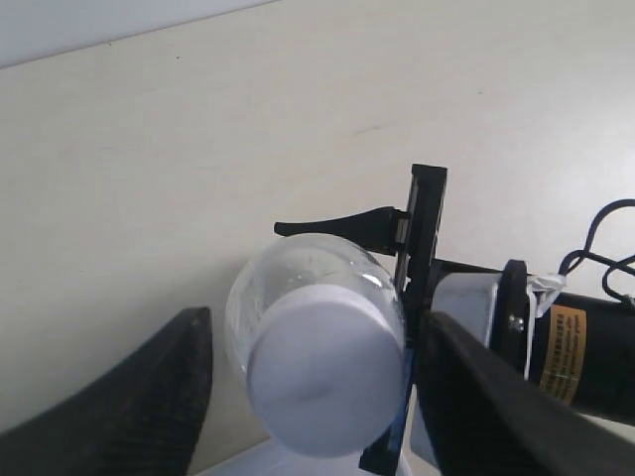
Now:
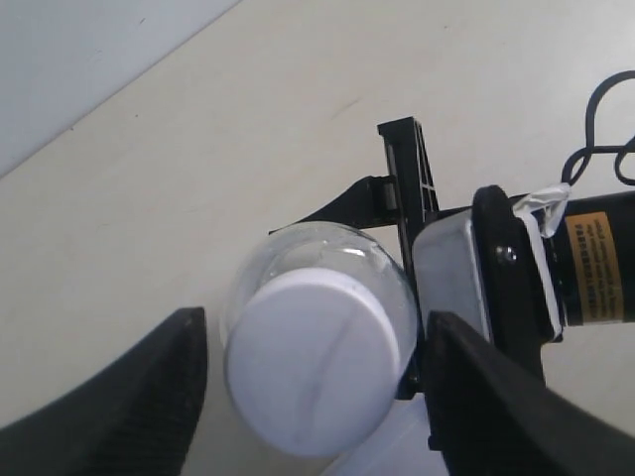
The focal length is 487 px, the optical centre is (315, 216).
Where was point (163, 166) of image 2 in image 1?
[181, 118]
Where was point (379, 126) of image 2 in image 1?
[413, 165]
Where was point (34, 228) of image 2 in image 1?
[32, 131]
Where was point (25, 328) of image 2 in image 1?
out of view
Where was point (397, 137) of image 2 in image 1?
[426, 181]
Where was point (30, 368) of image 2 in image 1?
out of view
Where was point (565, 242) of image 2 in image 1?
[546, 326]
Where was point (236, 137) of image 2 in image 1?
[260, 118]
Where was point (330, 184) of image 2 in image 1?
[332, 195]
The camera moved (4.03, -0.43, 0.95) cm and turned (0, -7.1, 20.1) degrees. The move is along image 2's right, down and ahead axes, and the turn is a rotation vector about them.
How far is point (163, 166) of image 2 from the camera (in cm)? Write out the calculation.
Match in image 1: (181, 118)
Lens distortion: small
Without the rotation = (181, 118) rotated by (0, 7.1, -20.1) degrees = (218, 161)
Disparity in x = 218 − 163 = 55 px
Pixels from centre = 218 − 315 = -97 px
Depth = (focal length × move right − pixels from centre × move ahead) / disparity = (487 × 4.03 − (-97) × 0.95) / 55 = (1962.61 − (-92.15)) / 55 = 2054.76 / 55 = 37.4 cm
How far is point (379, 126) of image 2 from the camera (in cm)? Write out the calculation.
Match in image 1: (413, 165)
Lens distortion: small
Without the rotation = (413, 165) rotated by (0, 7.1, -20.1) degrees = (452, 121)
Disparity in x = 452 − 379 = 73 px
Pixels from centre = 452 − 315 = 137 px
Depth = (focal length × move right − pixels from centre × move ahead) / disparity = (487 × 4.03 − 137 × 0.95) / 73 = (1962.61 − 130.15) / 73 = 1832.46 / 73 = 25.1 cm
